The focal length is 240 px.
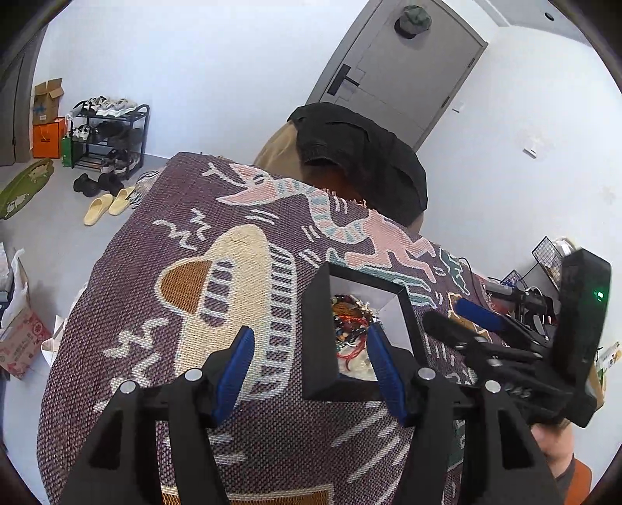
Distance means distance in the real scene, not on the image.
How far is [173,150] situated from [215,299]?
5.586 ft

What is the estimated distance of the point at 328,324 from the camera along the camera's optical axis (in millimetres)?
184

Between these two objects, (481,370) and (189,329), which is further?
(189,329)

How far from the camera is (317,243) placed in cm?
34.2

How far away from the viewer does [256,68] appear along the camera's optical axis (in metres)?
1.057

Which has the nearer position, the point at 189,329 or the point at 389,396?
the point at 389,396

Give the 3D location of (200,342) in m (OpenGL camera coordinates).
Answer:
(-0.093, -0.064, -0.177)

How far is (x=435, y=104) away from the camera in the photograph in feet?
4.149

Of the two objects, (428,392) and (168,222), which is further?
(168,222)

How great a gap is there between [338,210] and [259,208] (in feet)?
0.490

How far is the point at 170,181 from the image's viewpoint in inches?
10.92

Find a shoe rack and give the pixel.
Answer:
(109,136)

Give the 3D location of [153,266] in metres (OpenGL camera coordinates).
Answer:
(-0.153, 0.000, -0.197)

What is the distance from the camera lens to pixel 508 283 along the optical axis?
26.59 inches

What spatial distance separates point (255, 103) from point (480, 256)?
1.569 metres

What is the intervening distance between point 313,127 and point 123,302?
532 millimetres

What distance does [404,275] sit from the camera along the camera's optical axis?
399 mm

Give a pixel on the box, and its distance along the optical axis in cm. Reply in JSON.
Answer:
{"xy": [315, 350], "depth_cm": 19.1}

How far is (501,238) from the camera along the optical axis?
0.862m
